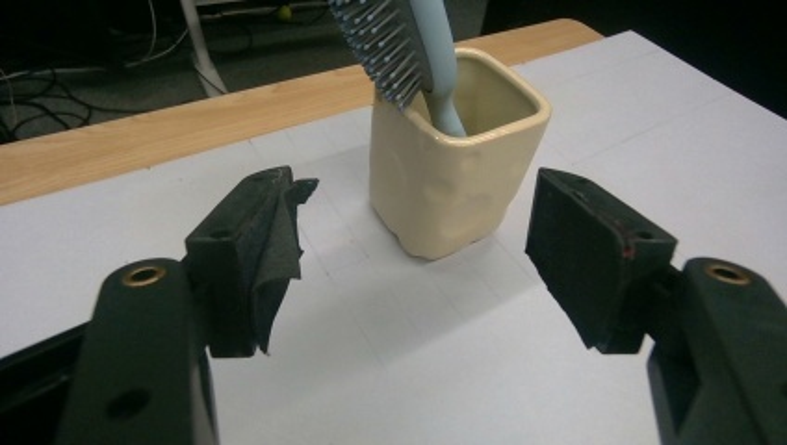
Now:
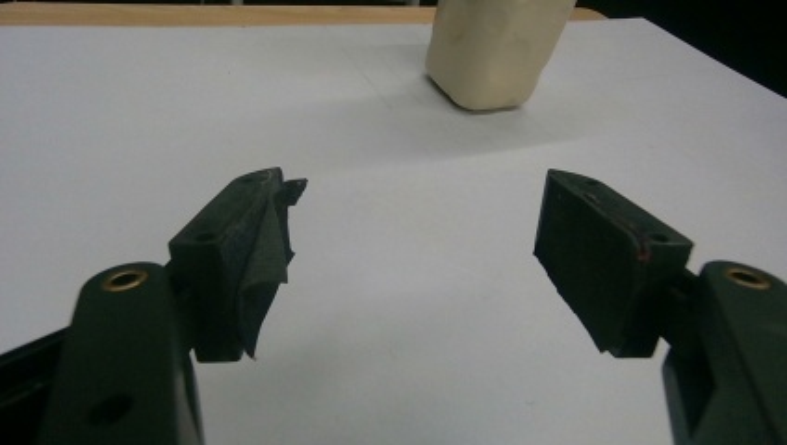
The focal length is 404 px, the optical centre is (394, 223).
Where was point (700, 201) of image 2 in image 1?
hidden
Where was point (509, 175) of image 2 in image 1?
[474, 366]
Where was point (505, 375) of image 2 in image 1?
out of view
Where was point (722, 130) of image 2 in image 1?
[734, 206]
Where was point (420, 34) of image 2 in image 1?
[363, 123]
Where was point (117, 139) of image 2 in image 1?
out of view
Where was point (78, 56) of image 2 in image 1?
out of view
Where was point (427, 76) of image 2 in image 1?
[372, 207]
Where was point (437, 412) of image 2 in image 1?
out of view
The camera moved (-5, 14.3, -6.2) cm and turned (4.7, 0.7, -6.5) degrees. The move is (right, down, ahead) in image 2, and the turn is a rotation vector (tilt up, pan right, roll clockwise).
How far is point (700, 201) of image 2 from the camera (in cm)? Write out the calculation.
Match in image 1: hidden, so can't triangulate
Depth ~ 31.6 cm
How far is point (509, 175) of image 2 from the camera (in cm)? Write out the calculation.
Match in image 1: (474, 366)
Lens distortion: small
Without the rotation = (474, 366) rotated by (-4.7, -0.7, 6.5) degrees = (452, 412)
Shift in y = 412 - 175 = 237 px
Pixels from centre = 412 - 223 = 189 px
Depth = (focal length * move down - pixels from centre * move ahead) / shift = (404 * 14.3 - 189 * (-6.2)) / 237 = (5777.2 - (-1171.8)) / 237 = 6949 / 237 = 29.3 cm
